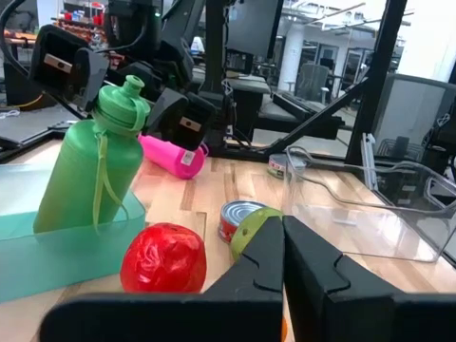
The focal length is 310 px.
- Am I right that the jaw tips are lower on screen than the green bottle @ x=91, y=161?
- Yes
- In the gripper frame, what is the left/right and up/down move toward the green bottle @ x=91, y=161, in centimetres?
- Left by 15.1 cm and down by 2.5 cm
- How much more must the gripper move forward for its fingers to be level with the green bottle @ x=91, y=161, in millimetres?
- 154 mm
